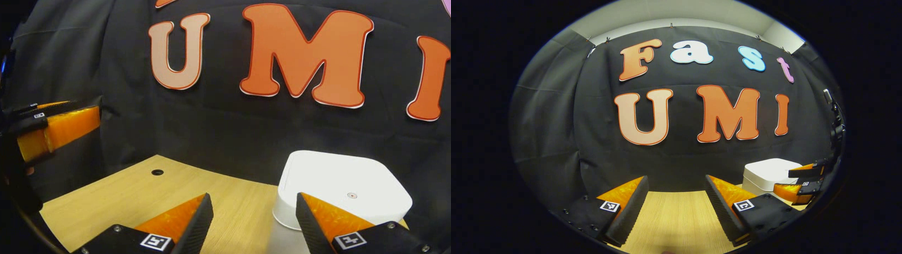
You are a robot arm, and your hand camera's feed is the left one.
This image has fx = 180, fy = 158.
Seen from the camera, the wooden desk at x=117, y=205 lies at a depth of 42.0 centimeters.
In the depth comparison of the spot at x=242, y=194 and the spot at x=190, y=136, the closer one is the spot at x=242, y=194.
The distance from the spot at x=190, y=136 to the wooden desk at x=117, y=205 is 38.5 centimeters.
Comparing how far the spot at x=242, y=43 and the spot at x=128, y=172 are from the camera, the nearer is the spot at x=242, y=43.
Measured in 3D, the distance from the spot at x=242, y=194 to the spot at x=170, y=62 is 54.9 centimeters.
